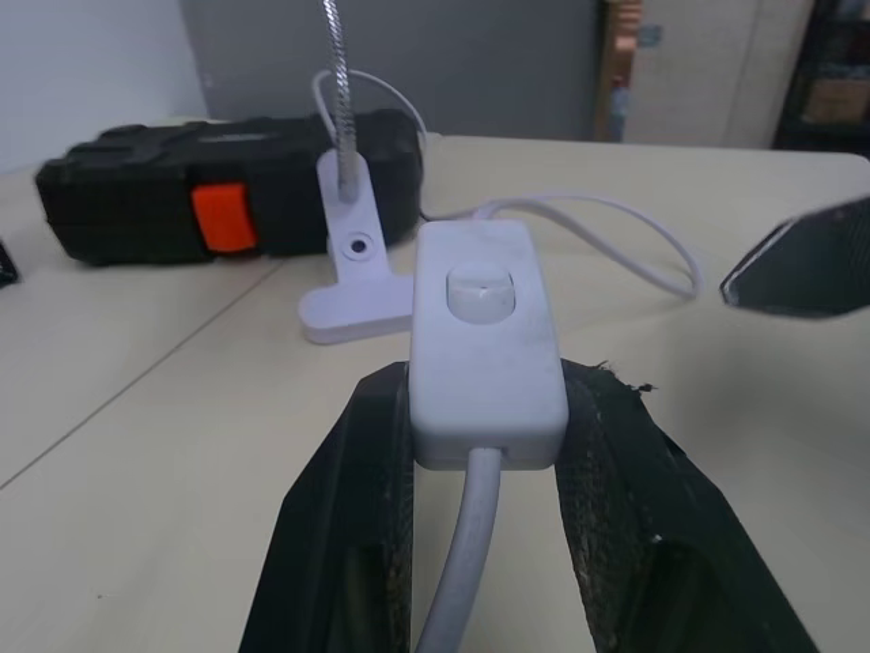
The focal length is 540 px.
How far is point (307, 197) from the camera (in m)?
0.339
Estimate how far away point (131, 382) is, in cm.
25.7
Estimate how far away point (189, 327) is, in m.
0.295
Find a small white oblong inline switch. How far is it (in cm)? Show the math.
Position in the image: (481, 298)
Edge pixels: (447, 295), (515, 290)
Span in the image = sqrt((515 - 447)^2 + (295 - 290)^2) = 68 px
True span: about 1.2 cm
Distance = focal length * true span / span in the image = 540 * 1.2 / 68 = 9.5 cm
